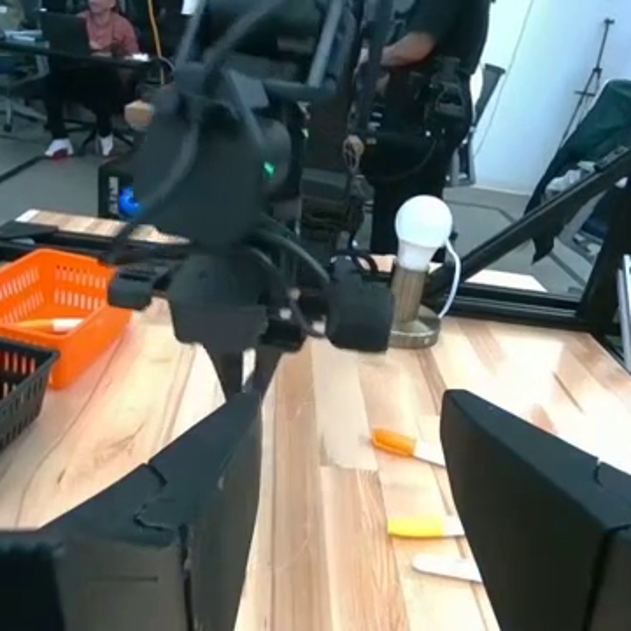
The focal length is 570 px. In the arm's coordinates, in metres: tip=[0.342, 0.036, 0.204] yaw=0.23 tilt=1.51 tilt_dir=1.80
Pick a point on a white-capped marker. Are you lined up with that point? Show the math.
White-capped marker: at (432, 563)
Going straight down, the gripper lands: below the image
Error right in the image ≈ 0.087 m
Error up in the image ≈ 0.170 m
Image right, in the arm's axes = (cos(yaw), sin(yaw)) = (cos(0.23), sin(0.23)) = (0.974, 0.228)
Image up, in the arm's axes = (-sin(yaw), cos(yaw)) = (-0.228, 0.974)
Move = error right × image right + error up × image up = 0.087 × (0.974, 0.228) + 0.170 × (-0.228, 0.974) = (0.046, 0.185) m
Goal = tip + move = (0.342, 0.036) + (0.046, 0.185) = (0.388, 0.221) m
Distance to move = √(0.046² + 0.185²) = 0.191 m
Lined up (within 0.02 m)? 0.191 ≥ 0.02, so no
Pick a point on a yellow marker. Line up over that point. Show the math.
Yellow marker: at (404, 526)
Going straight down, the gripper lands: below the image
Error right in the image ≈ 0.073 m
Error up in the image ≈ 0.196 m
Image right, in the arm's axes = (cos(yaw), sin(yaw)) = (cos(0.23), sin(0.23)) = (0.974, 0.228)
Image up, in the arm's axes = (-sin(yaw), cos(yaw)) = (-0.228, 0.974)
Move = error right × image right + error up × image up = 0.073 × (0.974, 0.228) + 0.196 × (-0.228, 0.974) = (0.026, 0.208) m
Goal = tip + move = (0.342, 0.036) + (0.026, 0.208) = (0.368, 0.244) m
Distance to move = √(0.026² + 0.208²) = 0.210 m
Lined up before moving (within 0.02 m)? 0.210 ≥ 0.02, so no
